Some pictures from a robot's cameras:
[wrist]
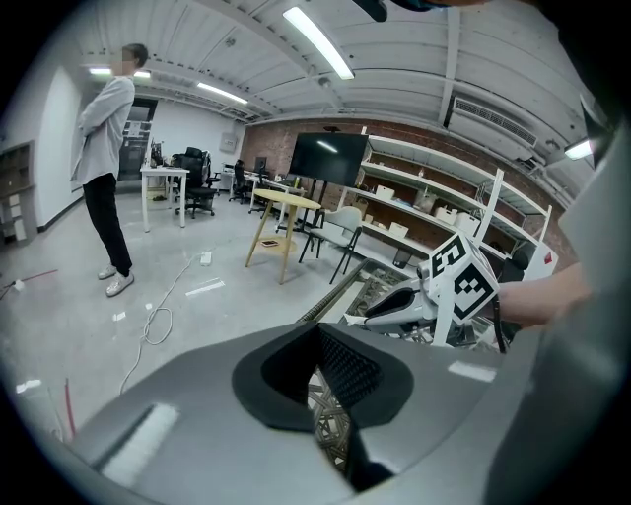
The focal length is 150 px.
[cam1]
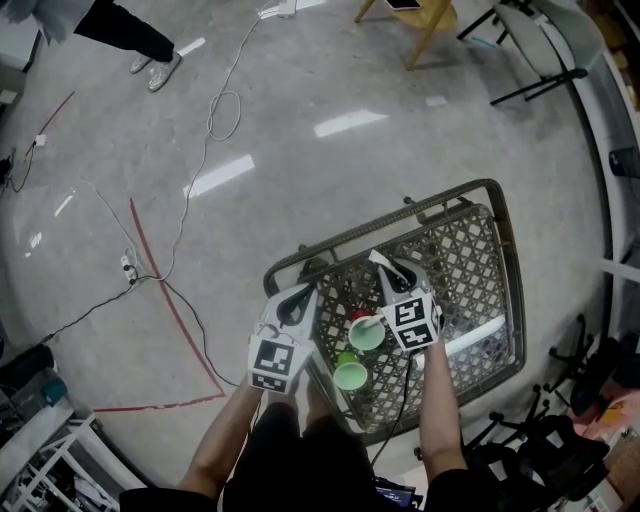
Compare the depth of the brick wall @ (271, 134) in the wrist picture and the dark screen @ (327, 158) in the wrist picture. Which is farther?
the brick wall
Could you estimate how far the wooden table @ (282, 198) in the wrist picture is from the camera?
108 cm
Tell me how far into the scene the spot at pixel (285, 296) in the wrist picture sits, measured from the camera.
120 cm
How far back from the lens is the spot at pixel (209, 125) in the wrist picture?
326 cm
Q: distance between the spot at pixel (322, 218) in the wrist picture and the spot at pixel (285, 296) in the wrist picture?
98 cm
